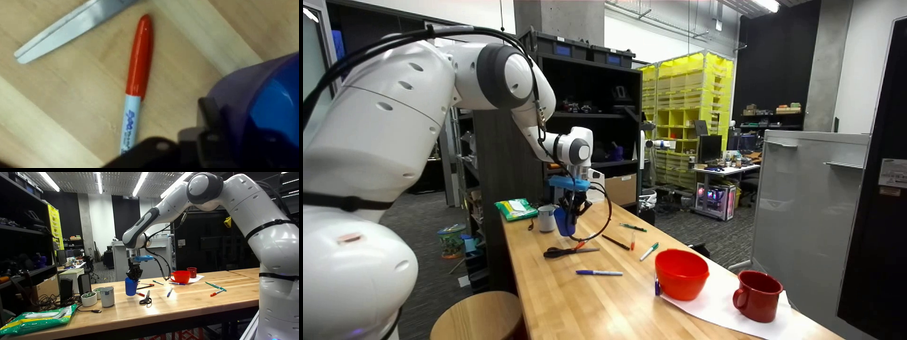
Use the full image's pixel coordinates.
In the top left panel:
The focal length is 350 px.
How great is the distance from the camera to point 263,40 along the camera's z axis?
0.769ft

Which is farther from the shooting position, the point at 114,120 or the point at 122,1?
the point at 114,120

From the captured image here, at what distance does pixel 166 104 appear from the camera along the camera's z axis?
242mm

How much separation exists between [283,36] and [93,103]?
5.38 inches

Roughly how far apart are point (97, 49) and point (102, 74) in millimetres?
17

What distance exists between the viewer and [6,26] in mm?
223

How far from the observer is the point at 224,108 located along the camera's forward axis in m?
0.160

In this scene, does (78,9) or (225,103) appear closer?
(225,103)

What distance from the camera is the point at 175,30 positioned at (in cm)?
22.9

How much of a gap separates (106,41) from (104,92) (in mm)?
35

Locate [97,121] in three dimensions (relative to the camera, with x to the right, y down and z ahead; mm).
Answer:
(-36, 26, 243)

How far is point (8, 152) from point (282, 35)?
0.671ft

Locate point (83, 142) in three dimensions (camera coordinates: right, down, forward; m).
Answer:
(-0.046, 0.041, 0.246)

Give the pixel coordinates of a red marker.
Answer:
(138, 70)

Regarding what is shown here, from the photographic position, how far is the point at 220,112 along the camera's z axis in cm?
16.4

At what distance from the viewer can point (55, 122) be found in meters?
0.241

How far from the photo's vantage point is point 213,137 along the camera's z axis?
126mm

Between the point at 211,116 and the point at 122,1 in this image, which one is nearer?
the point at 211,116
